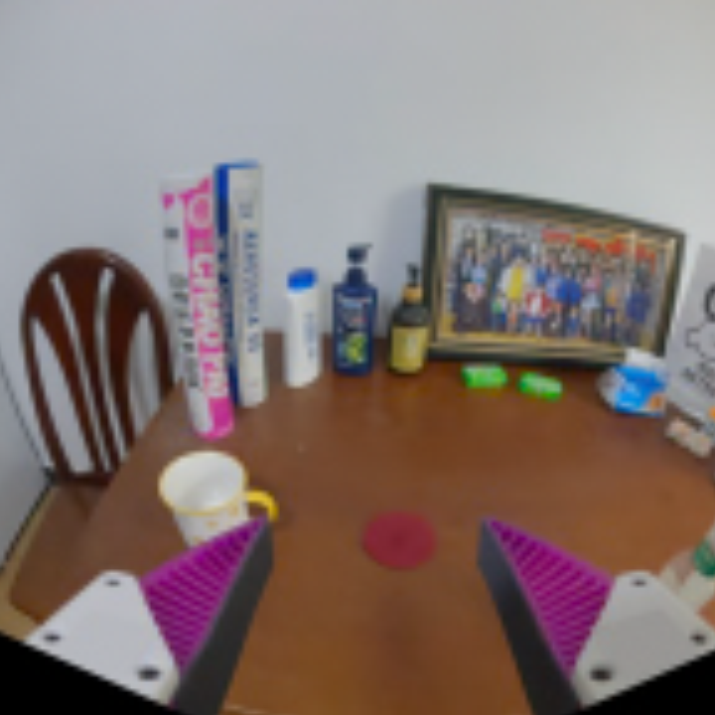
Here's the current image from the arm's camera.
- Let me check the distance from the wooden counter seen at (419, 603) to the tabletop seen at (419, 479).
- 0.20 meters
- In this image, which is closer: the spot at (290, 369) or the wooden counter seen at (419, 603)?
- The wooden counter seen at (419, 603)
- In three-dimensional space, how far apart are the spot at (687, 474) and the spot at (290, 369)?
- 0.74 meters
